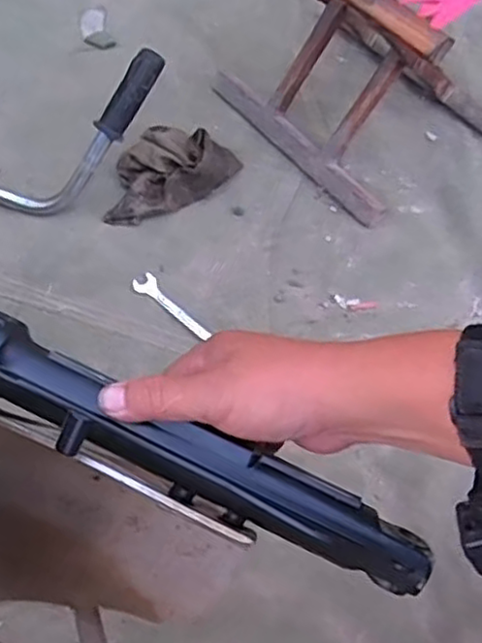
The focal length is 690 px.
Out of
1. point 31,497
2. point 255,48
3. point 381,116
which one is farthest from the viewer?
point 255,48

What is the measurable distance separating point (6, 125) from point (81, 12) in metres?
0.252

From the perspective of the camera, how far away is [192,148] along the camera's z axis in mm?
891

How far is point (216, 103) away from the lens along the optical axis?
0.966m

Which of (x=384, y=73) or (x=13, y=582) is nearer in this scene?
(x=13, y=582)

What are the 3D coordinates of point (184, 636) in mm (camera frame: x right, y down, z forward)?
(-55, 306, 665)

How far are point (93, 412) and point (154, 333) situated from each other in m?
0.454

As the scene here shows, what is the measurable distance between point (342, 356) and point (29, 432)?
0.577 ft

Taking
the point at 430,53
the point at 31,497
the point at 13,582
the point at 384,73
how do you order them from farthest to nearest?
1. the point at 384,73
2. the point at 430,53
3. the point at 31,497
4. the point at 13,582

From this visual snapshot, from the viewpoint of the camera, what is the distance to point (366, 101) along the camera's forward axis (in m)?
0.870

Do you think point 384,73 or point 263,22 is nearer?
point 384,73

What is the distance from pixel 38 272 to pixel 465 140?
601 mm

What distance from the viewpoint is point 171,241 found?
2.849 feet

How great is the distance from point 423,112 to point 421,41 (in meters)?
0.335

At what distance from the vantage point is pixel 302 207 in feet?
2.927

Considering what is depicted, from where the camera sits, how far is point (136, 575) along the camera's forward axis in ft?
1.905

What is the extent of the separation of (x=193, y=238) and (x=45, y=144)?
269 millimetres

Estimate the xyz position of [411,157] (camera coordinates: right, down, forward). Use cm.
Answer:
(23.1, -22.4, 94.4)

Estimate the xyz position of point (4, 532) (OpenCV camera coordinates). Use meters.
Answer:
(-0.170, 0.151, 0.484)

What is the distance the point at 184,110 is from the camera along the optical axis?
0.956 meters

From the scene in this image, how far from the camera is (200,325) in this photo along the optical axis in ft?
2.696

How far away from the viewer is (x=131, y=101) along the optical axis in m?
0.819

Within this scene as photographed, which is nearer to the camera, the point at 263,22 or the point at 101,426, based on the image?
the point at 101,426
